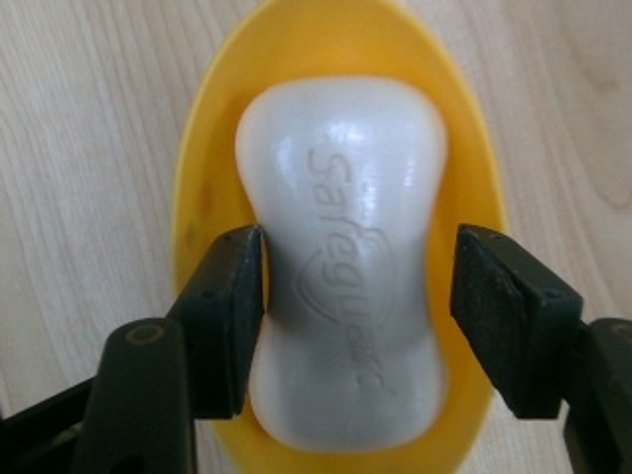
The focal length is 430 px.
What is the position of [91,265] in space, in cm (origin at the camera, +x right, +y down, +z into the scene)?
(-8.0, 1.0, 15.4)

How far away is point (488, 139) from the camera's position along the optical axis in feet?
0.477

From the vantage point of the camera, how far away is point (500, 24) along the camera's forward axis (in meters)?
0.144

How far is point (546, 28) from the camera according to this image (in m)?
0.144

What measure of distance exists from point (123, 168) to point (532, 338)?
13.7 cm

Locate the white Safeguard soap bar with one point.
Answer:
(348, 287)

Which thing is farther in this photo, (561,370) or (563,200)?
(563,200)

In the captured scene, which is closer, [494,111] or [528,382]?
[528,382]

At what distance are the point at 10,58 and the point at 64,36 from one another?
0.020 metres

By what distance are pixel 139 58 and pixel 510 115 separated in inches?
5.08

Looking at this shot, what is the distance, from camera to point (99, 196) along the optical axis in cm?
15.1

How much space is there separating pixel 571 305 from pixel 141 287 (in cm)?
13.6

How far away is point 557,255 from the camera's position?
0.150m

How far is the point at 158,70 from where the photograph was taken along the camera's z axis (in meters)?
0.147

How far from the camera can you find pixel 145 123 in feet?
0.489

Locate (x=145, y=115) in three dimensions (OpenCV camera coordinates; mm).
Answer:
(-59, -42, 149)

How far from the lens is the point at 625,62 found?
144 millimetres

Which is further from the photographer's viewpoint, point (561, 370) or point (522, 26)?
point (522, 26)
